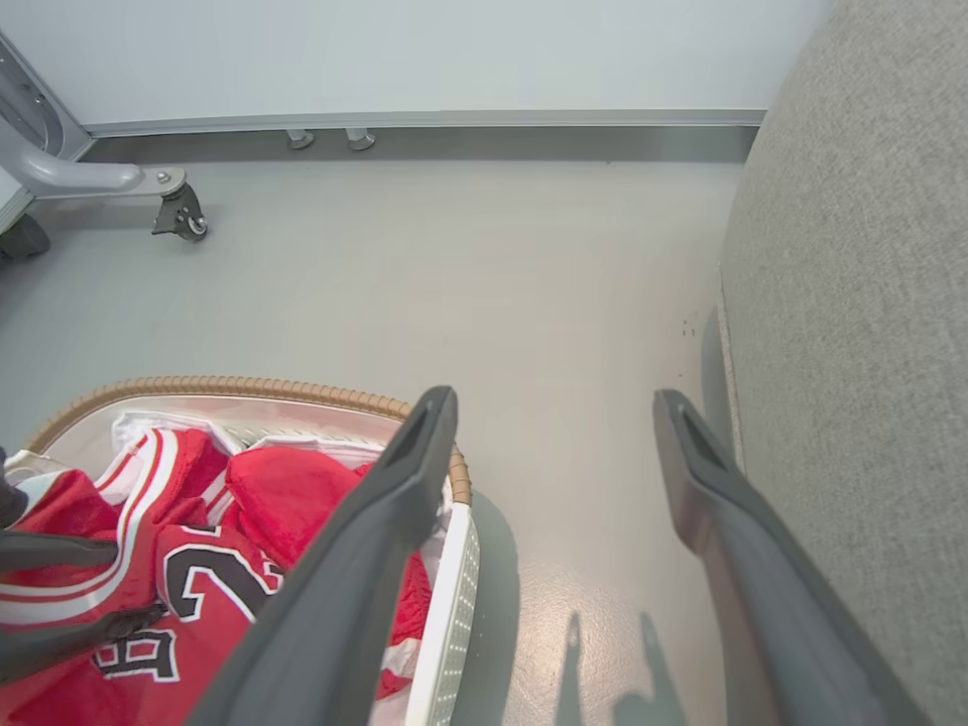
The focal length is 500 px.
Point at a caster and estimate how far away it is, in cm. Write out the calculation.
Position in the image: (179, 218)
Edges: (179, 235), (188, 185)
Size in the image = sqrt((188 - 179)^2 + (235 - 185)^2) = 51 px
Actual size ≈ 6.7 cm
Depth = focal length * actual size / size in the image = 500 * 6.7 / 51 = 65.7 cm
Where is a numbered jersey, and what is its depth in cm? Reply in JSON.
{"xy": [194, 563], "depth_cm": 26.0}
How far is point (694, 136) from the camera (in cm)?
67.7
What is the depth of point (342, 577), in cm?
6.8
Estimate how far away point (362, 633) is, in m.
0.065
